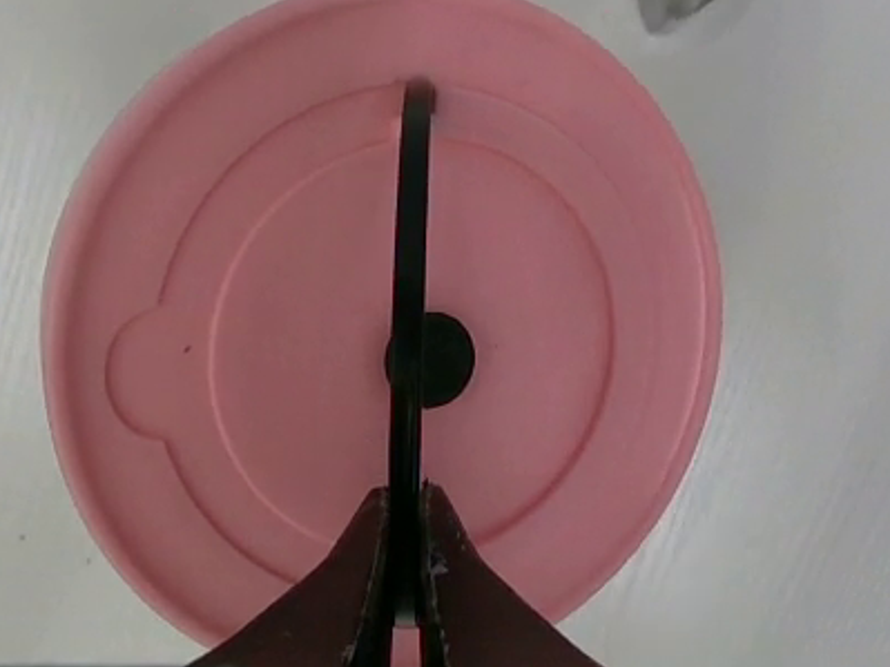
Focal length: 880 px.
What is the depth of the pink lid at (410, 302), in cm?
16.1
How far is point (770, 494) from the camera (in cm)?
30.5
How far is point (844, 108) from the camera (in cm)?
28.5
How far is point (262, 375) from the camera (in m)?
0.163
